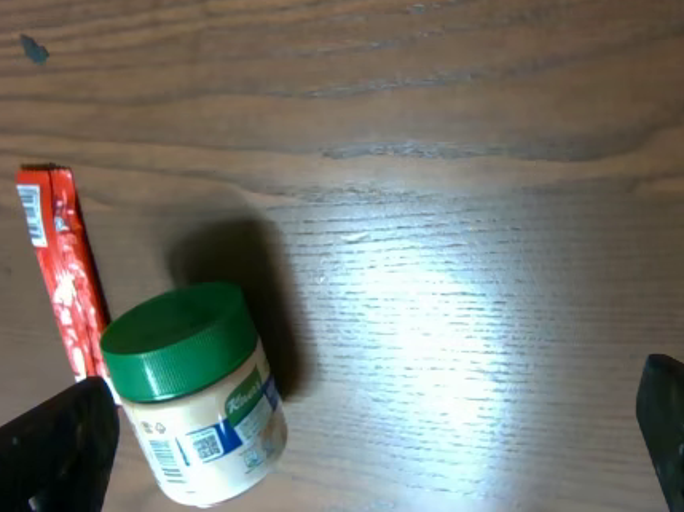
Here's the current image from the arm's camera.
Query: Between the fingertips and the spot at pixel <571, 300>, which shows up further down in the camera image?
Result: The fingertips
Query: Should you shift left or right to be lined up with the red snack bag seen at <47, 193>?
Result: Left
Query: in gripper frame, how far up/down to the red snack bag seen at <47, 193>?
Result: Down 2.6 cm
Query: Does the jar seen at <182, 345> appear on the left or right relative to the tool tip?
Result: Left
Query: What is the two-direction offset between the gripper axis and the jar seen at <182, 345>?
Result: Left 7.5 cm / down 6.2 cm
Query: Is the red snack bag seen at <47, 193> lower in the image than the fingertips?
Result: No
